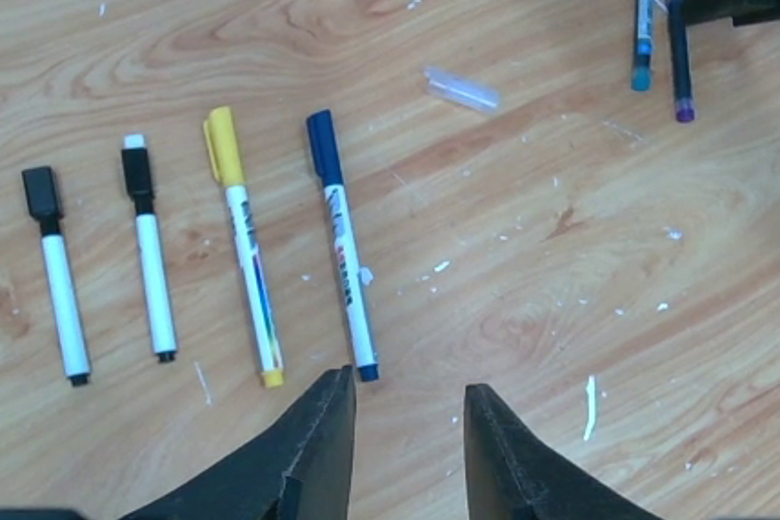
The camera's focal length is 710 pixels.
Prompt: With a horizontal ruler's zero at the left edge of the photo, which has the smaller reading, the black-ended pen at <40, 184> or the blue-ended pen at <322, 144>?
A. the black-ended pen B. the blue-ended pen
Response: A

Prompt: A point one quarter of the way from the black-ended pen at <40, 184> toward the yellow-ended pen at <219, 126> lies on which side of the black-ended pen at <40, 184>, left or right?
A. right B. left
Response: A

Prompt: To come at the yellow-ended pen at <219, 126> from its side facing away from the gripper, should you approach it from its left or right, in the camera's view?
A. left B. right
Response: A

Prompt: If the blue-ended pen at <322, 144> slid a bit rightward in the camera's view, would the room between it and the gripper become smaller or larger?
A. larger B. smaller
Response: B

